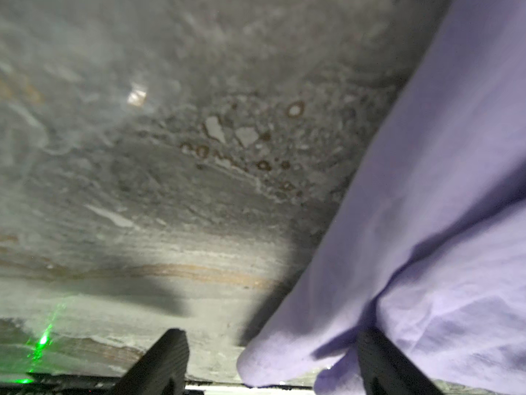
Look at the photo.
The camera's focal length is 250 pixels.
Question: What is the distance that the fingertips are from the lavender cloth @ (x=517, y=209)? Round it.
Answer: Roughly 9 centimeters.

